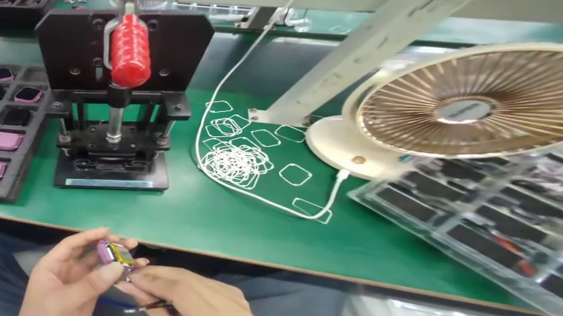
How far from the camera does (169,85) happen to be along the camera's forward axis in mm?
258

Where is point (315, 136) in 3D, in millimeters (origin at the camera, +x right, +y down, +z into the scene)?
(50, -46, 519)

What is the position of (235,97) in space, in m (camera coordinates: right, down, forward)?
(-0.065, -0.160, 0.558)

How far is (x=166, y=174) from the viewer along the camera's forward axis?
338mm

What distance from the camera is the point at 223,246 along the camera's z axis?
0.333m

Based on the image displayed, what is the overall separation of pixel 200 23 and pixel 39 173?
304 mm

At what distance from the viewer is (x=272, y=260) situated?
361mm

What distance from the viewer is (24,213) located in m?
0.209

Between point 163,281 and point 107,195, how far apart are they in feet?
0.517

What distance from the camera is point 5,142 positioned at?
21.0cm

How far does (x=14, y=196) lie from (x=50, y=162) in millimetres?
97

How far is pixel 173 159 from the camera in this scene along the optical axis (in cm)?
38.1

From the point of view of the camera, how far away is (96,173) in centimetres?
27.8

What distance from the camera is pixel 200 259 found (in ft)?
1.852

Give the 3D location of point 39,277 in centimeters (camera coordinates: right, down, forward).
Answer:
(-18.9, 15.7, 15.9)
